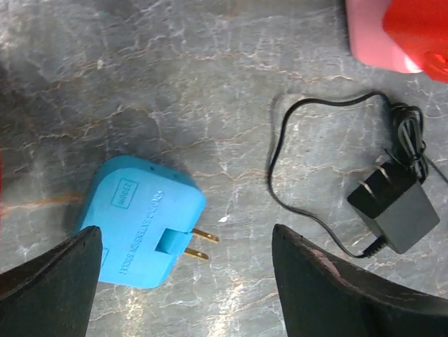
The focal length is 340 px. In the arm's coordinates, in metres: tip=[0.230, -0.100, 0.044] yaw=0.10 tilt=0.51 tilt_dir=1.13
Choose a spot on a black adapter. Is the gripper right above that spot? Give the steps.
Black adapter: pixel (390, 202)
Where the gripper would land: (173, 210)
Gap right in the image ≈ 0.128 m
Gap up in the image ≈ -0.012 m (measured parallel to the ground, though from here the point appears above the landing spot)
Image right, in the arm's axes = (cos(yaw), sin(yaw)) = (cos(0.10), sin(0.10)) = (0.995, 0.100)
Image up, in the arm's axes = (-sin(yaw), cos(yaw)) = (-0.100, 0.995)
Move = gap right × image right + gap up × image up = 0.128 × (0.995, 0.100) + (-0.012) × (-0.100, 0.995) = (0.129, 0.001) m
New position = tip + move = (0.230, -0.100) + (0.129, 0.001) = (0.359, -0.099) m
Distance to move = √(0.129² + 0.001²) = 0.129 m
Lined up (within 0.02 m)? 0.129 ≥ 0.02, so no
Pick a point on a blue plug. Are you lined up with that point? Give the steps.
Blue plug: pixel (146, 200)
Where the gripper would land: (173, 210)
Gap right in the image ≈ -0.013 m
Gap up in the image ≈ 0.007 m
Image right, in the arm's axes = (cos(yaw), sin(yaw)) = (cos(0.10), sin(0.10)) = (0.995, 0.100)
Image up, in the arm's axes = (-sin(yaw), cos(yaw)) = (-0.100, 0.995)
Move = gap right × image right + gap up × image up = -0.013 × (0.995, 0.100) + 0.007 × (-0.100, 0.995) = (-0.014, 0.006) m
New position = tip + move = (0.230, -0.100) + (-0.014, 0.006) = (0.216, -0.094) m
Distance to move = √((-0.014)² + 0.006²) = 0.015 m
Lined up (within 0.02 m)? 0.015 < 0.02, so yes
